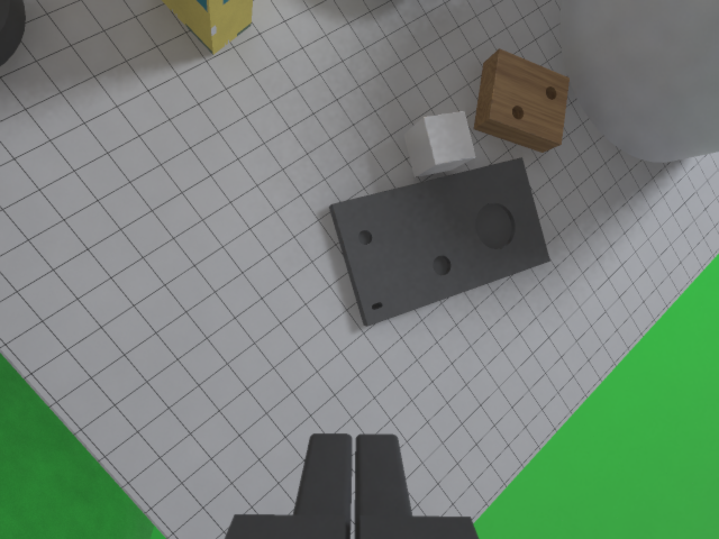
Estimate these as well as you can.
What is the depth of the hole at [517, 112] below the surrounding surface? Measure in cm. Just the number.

0.9

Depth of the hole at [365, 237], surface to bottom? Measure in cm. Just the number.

0.4

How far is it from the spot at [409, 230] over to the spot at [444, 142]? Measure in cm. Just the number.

6.6

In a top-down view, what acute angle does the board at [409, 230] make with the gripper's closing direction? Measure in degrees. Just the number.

18

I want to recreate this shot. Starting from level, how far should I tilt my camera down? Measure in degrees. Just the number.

72

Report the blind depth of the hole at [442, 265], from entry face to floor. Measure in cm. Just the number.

0.5

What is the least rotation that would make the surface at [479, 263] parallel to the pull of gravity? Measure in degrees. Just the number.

90

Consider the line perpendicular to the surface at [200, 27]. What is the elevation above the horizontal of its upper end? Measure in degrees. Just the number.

0

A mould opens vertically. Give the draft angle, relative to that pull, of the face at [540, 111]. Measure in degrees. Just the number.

90

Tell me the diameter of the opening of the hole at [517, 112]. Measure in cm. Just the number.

1.1

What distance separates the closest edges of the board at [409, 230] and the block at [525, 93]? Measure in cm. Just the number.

1.4

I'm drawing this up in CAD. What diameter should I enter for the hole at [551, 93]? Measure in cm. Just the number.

1.1

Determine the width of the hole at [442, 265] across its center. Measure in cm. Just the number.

1.5

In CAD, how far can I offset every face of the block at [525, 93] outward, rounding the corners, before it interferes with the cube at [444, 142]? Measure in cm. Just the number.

2.9

